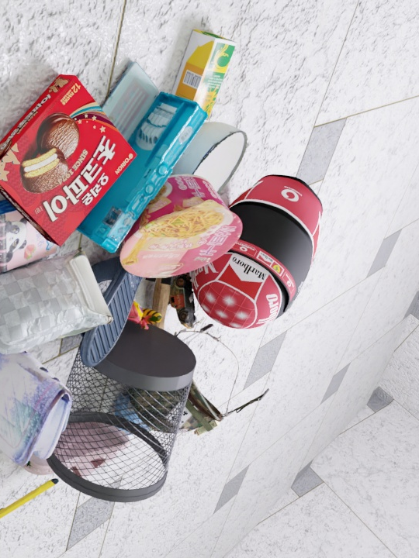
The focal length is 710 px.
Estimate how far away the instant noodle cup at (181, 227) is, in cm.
101.8
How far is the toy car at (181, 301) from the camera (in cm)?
132.2
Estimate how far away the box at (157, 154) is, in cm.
94.4
